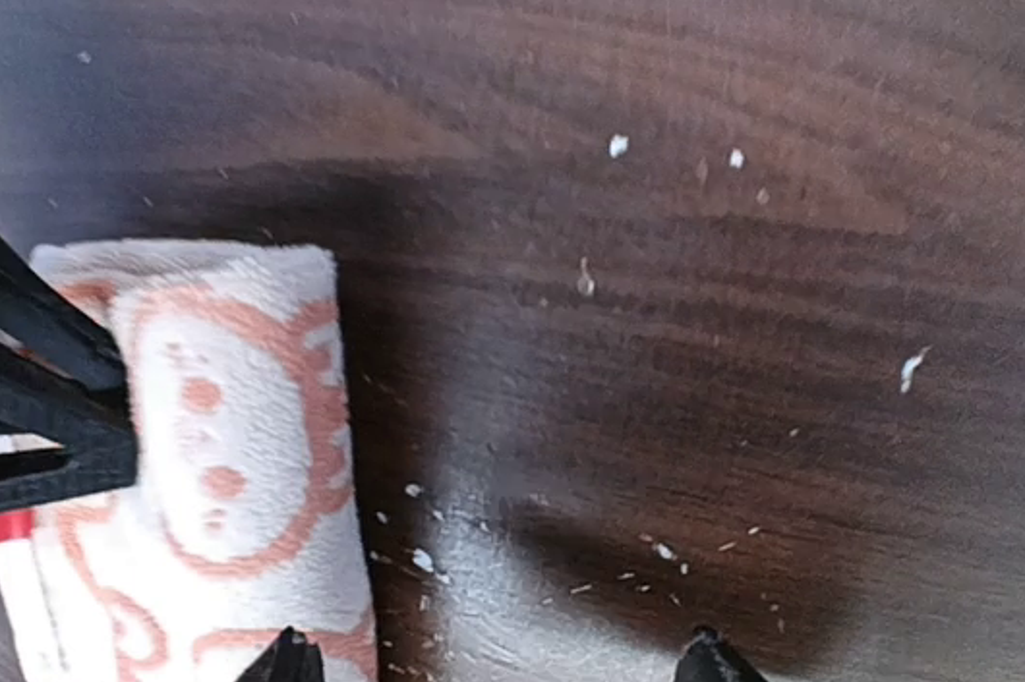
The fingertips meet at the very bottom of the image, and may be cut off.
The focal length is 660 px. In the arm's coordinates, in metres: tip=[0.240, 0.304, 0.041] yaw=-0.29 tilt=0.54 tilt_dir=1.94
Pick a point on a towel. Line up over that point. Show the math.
Towel: pixel (147, 590)
Spot straight below the gripper: (550, 590)
Gap right in the picture: about -0.073 m
Gap up in the picture: about 0.000 m
Picture right, in the arm's axes = (cos(yaw), sin(yaw)) = (cos(-0.29), sin(-0.29)) = (0.958, -0.286)
Picture up, in the arm's axes = (-sin(yaw), cos(yaw)) = (0.286, 0.958)
Move = gap right * picture right + gap up * picture up = -0.073 * (0.958, -0.286) + 0.000 * (0.286, 0.958) = (-0.070, 0.021) m
Goal = tip + move = (0.240, 0.304) + (-0.070, 0.021) = (0.170, 0.325) m
Length of the move = sqrt((-0.070)^2 + 0.021^2) = 0.073 m
Lined up to begin with (within 0.02 m)? 0.073 >= 0.02, so no
